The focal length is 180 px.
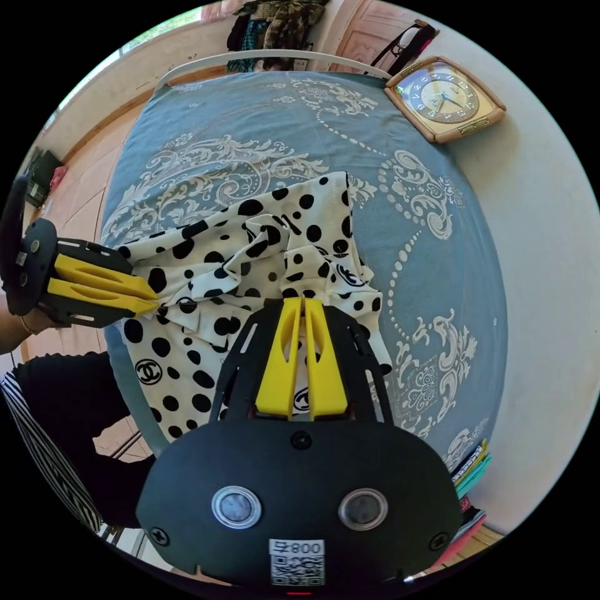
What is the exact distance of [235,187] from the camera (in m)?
0.217

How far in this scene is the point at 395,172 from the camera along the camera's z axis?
27.3cm

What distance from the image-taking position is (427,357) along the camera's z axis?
0.859 ft

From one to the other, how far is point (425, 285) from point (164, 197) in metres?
0.464

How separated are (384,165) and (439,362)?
41.3 centimetres

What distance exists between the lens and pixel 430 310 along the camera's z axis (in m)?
0.267

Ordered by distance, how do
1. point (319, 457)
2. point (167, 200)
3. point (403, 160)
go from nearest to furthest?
point (319, 457)
point (167, 200)
point (403, 160)

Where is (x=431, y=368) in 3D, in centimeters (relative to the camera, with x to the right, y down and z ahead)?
(25.0, 12.0, 26.4)

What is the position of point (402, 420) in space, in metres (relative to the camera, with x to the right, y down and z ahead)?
(0.190, 0.213, 0.249)

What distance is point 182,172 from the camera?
0.201 meters

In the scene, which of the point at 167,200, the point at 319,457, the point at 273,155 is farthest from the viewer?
the point at 273,155

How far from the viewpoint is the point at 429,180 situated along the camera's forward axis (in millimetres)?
291

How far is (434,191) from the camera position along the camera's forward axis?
0.952 ft

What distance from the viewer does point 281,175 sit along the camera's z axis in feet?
0.755

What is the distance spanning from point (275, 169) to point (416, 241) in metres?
0.274

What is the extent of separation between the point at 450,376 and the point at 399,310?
0.713 feet

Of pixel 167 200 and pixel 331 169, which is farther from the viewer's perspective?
pixel 331 169

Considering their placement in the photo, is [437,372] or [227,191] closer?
[227,191]

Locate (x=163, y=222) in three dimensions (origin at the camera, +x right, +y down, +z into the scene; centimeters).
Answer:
(-20.1, -12.2, 19.5)

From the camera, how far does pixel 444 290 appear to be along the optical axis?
0.901ft

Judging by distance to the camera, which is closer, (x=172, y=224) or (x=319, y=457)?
(x=319, y=457)

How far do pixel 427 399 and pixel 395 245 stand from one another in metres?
0.297

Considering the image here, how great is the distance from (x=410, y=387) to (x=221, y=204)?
42.3 cm
